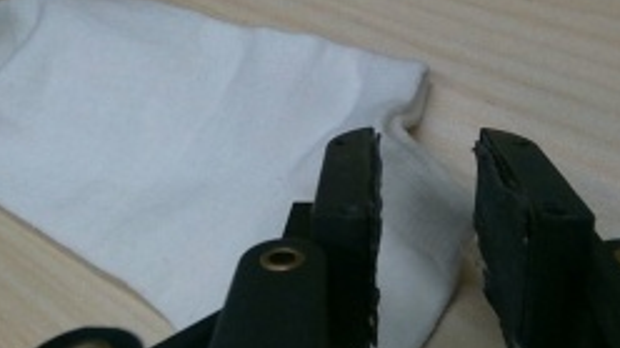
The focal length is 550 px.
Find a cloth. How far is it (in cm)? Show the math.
Pixel: (136, 118)
Endpoints: (127, 282), (273, 30)
Apparent size = √((273 - 127)² + (282 - 30)²) = 291 px
Physical size ≈ 8.2 cm
Depth = focal length · physical size / apparent size = 550 · 8.2 / 291 = 15.5 cm
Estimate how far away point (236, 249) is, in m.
0.138
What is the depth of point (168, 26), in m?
0.177
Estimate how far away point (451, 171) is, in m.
0.134
